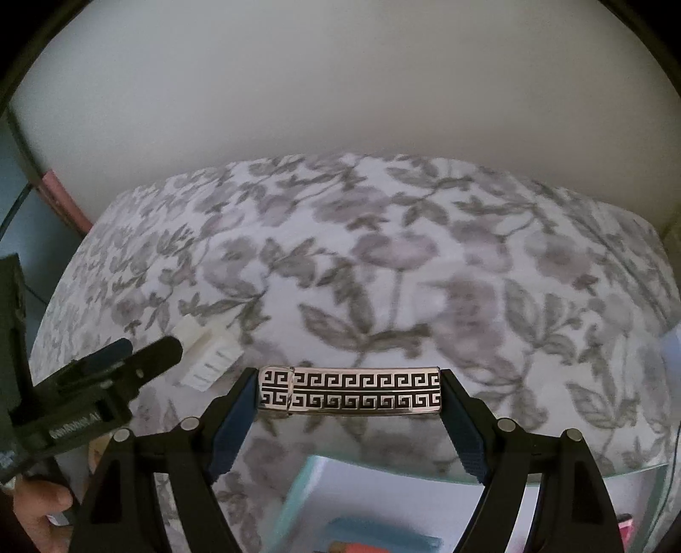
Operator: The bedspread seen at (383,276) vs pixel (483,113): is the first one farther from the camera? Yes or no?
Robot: no
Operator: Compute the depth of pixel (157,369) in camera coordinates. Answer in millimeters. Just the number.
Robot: 117
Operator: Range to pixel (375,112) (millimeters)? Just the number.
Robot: 281
